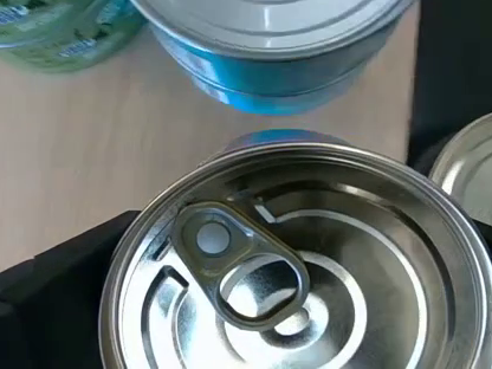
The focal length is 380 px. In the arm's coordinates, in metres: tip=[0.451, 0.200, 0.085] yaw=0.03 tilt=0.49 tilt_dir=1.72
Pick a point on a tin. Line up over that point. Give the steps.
Tin: at (272, 19)
Where the gripper would land: (291, 226)
Error right in the image ≈ -0.005 m
Error up in the image ≈ 0.048 m
Image right, in the arm's axes = (cos(yaw), sin(yaw)) = (cos(0.03), sin(0.03)) = (1.000, 0.030)
Image up, in the arm's axes = (-sin(yaw), cos(yaw)) = (-0.030, 1.000)
Move = error right × image right + error up × image up = -0.005 × (1.000, 0.030) + 0.048 × (-0.030, 1.000) = (-0.006, 0.048) m
New position = tip + move = (0.451, 0.200) + (-0.006, 0.048) = (0.445, 0.248) m
Length of the move = √((-0.006)² + 0.048²) = 0.048 m
Lined up before the move (within 0.02 m)? 0.048 ≥ 0.02, so no
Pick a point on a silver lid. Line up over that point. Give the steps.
Silver lid: at (399, 309)
Where the gripper would land: (291, 226)
Error right in the image ≈ 0.022 m
Error up in the image ≈ -0.017 m
Image right, in the arm's axes = (cos(yaw), sin(yaw)) = (cos(0.03), sin(0.03)) = (1.000, 0.030)
Image up, in the arm's axes = (-sin(yaw), cos(yaw)) = (-0.030, 1.000)
Move = error right × image right + error up × image up = 0.022 × (1.000, 0.030) + (-0.017) × (-0.030, 1.000) = (0.023, -0.016) m
New position = tip + move = (0.451, 0.200) + (0.023, -0.016) = (0.474, 0.184) m
Length of the move = √(0.023² + (-0.016)²) = 0.028 m
Lined up before the move (within 0.02 m)? 0.028 ≥ 0.02, so no
